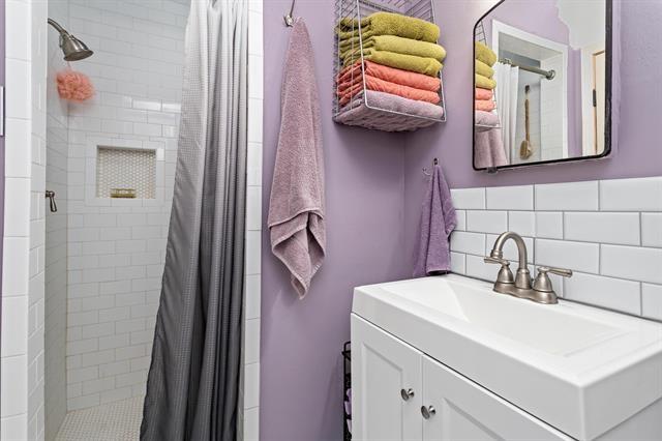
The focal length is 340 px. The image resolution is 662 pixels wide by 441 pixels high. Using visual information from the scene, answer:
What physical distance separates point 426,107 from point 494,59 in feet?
0.86

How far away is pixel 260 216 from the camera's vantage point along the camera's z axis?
1.28 metres

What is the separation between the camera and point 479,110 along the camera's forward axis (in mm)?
1199

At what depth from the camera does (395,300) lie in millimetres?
945

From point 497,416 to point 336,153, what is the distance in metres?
1.07

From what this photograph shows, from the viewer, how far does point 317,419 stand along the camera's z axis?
140cm

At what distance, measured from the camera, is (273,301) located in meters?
1.32

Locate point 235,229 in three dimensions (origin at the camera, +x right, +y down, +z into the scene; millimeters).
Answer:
(-362, 33, 1271)

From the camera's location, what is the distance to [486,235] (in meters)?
1.20

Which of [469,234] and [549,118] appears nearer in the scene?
[549,118]

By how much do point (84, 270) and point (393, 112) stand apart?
1998mm

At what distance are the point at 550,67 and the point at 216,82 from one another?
43.2 inches

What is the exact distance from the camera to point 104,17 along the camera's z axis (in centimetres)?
204

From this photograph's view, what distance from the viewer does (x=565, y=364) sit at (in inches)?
22.0

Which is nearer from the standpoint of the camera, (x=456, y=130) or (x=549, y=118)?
(x=549, y=118)

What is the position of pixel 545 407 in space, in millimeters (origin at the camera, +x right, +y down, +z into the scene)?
(348, 302, 544)

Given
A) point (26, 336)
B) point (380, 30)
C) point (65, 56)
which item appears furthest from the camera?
point (65, 56)

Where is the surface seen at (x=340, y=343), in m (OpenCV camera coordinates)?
(0.04, 0.53, 1.46)

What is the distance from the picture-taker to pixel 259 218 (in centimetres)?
128

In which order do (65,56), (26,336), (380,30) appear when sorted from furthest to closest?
1. (65,56)
2. (380,30)
3. (26,336)

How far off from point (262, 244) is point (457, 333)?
81 cm

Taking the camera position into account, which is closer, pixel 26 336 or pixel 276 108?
pixel 26 336

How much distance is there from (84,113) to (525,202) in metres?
2.33
